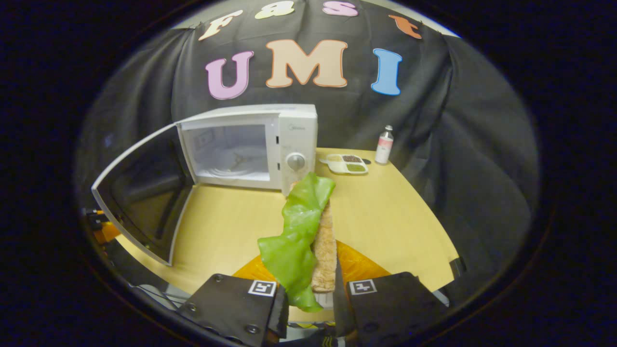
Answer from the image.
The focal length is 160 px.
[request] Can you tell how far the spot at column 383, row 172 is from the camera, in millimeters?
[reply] About 572 mm from the camera.
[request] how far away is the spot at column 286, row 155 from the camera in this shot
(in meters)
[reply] I'd estimate 0.342 m.
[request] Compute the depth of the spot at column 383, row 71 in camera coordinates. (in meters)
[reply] 0.488 m or so.
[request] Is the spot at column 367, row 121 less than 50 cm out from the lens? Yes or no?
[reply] No
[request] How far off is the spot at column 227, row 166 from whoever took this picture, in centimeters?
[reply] Looks like 44.3 cm.
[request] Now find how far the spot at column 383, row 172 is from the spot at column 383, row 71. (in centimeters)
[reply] I'd say 53.3 cm.
